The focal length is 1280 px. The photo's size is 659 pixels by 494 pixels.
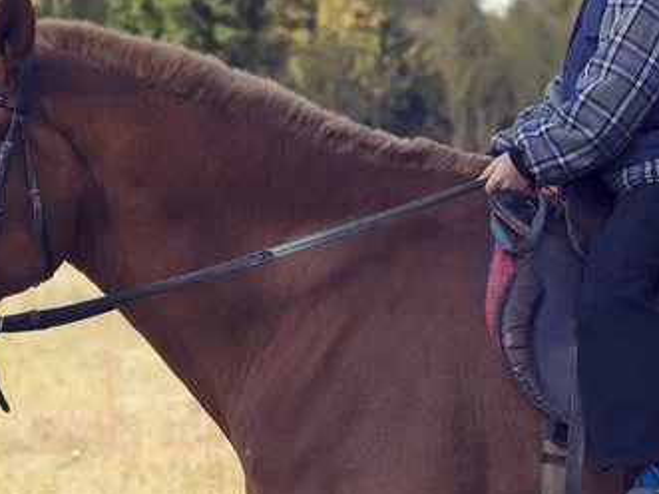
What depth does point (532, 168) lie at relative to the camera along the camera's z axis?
297 cm

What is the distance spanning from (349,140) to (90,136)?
0.64 m

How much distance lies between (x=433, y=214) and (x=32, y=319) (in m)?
1.03

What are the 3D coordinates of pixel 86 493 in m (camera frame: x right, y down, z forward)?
(-1.25, 1.26, 6.71)

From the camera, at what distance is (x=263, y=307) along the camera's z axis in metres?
3.19

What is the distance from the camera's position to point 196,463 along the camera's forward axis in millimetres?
6977

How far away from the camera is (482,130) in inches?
1338

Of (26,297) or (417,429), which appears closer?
(417,429)

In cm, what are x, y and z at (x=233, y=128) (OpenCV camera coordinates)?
(-24, -30, 321)

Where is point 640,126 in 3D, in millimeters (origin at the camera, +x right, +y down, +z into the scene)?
(718, -278, 2950)

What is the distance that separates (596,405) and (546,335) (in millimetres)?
197

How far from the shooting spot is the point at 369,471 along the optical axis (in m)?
2.92

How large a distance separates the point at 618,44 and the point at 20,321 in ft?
5.24

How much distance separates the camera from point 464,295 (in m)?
3.06

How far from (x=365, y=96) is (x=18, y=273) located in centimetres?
2843

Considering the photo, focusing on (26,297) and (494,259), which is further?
(26,297)

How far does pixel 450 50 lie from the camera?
34.8m

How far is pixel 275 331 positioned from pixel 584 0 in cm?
111

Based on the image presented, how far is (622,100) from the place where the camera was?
2876mm

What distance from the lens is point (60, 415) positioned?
331 inches
